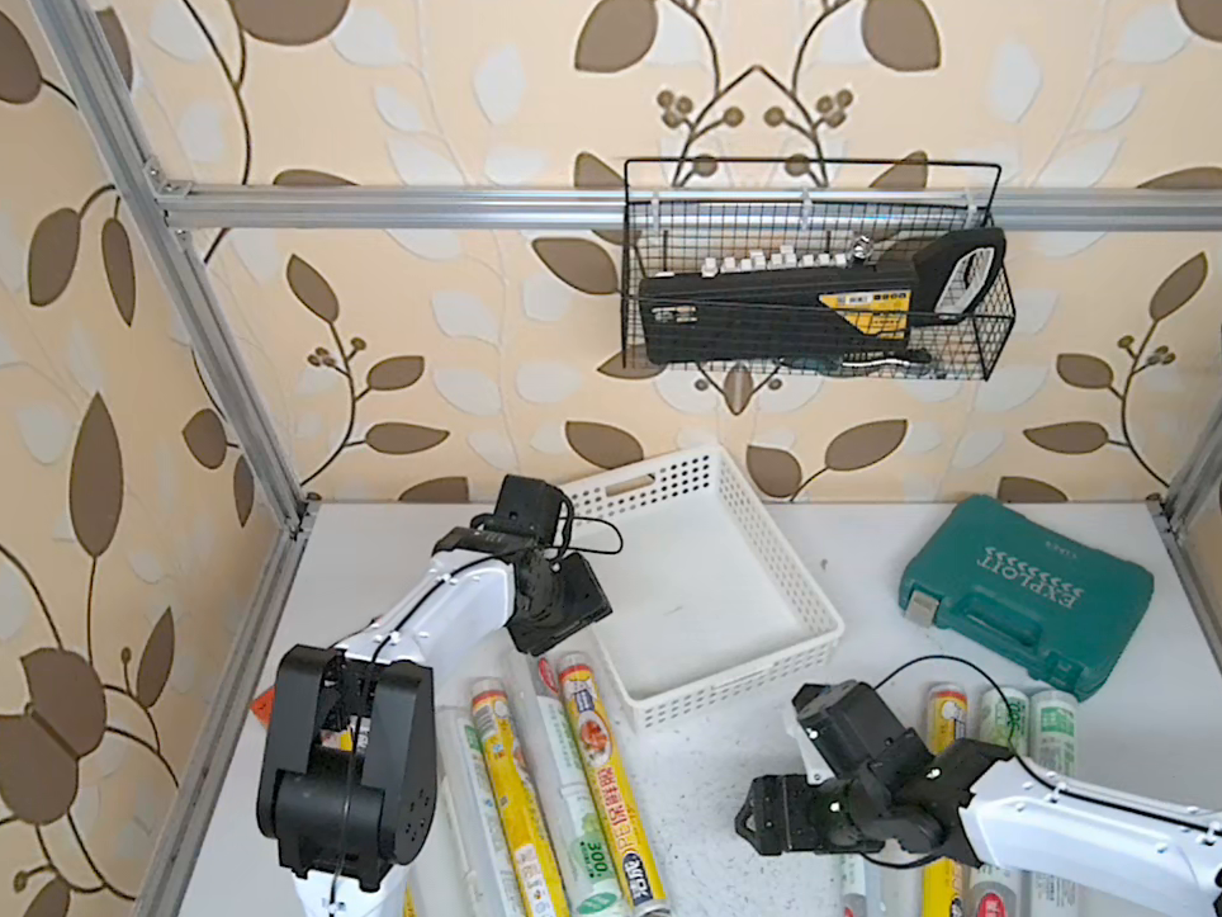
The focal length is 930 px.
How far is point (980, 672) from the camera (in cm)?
78.3
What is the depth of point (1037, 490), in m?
1.250
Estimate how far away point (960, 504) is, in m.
1.184
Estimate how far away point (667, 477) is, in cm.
118.3
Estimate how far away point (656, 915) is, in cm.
86.6
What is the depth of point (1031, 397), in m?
1.134
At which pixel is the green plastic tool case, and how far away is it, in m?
(1029, 598), 1.073 m
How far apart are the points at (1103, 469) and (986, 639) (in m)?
0.328
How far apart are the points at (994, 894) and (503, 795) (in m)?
0.477
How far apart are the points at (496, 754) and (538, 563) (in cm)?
27.1
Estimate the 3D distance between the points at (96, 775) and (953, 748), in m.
0.780
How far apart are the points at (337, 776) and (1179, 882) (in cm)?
48.1
